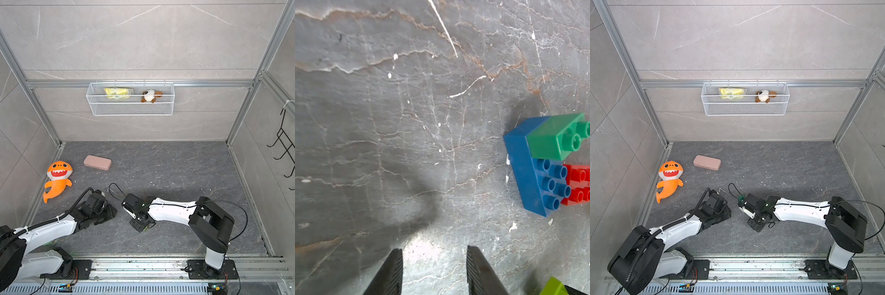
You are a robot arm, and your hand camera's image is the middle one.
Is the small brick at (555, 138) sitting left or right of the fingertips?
right
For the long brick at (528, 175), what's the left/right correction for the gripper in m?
right 0.068 m
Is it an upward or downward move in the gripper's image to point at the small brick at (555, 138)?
up
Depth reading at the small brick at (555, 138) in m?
0.104 m
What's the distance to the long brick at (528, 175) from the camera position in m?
0.133 m
